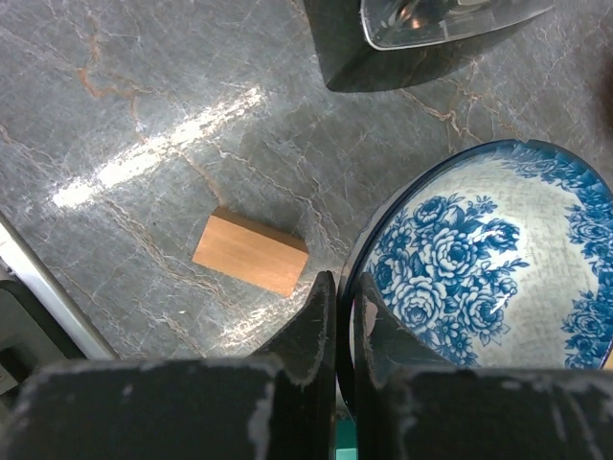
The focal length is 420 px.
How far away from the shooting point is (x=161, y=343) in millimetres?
230

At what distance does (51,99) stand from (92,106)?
1.7 cm

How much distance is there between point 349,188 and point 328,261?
0.137ft

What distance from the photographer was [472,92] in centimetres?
21.7

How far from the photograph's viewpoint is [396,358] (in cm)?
7.5

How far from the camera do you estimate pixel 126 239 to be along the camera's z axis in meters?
0.22

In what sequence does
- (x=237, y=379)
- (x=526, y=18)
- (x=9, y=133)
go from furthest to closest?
(x=9, y=133) > (x=526, y=18) > (x=237, y=379)

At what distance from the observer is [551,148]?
0.13 meters

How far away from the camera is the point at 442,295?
170 mm

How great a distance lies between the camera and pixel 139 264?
220 mm

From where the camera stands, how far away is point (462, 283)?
0.17 m

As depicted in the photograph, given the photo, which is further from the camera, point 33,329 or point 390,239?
point 33,329

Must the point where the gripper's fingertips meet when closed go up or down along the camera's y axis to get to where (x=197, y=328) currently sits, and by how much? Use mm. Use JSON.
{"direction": "down", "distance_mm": 34}

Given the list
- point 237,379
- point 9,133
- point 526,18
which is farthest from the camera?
point 9,133

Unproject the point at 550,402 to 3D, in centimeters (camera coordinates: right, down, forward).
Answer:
(1.9, 1.4, 3.0)

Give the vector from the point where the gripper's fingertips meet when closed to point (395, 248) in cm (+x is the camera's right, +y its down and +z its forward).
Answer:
(1.9, -1.2, 0.6)

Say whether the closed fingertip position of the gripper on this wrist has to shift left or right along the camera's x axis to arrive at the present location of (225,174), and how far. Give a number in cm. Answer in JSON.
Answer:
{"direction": "left", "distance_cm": 5.5}

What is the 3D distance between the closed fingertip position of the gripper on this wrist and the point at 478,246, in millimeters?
62

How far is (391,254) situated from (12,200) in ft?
0.58

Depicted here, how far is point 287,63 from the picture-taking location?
0.21 m

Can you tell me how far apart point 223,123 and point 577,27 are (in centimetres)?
20.1

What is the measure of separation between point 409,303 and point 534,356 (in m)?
0.06

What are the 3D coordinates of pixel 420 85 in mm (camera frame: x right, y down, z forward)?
(61, -77, 214)

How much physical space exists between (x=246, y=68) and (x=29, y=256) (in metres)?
0.14

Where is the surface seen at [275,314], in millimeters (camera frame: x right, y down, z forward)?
(-17, 47, 233)

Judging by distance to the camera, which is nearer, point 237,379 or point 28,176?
point 237,379

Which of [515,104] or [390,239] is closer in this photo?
[390,239]
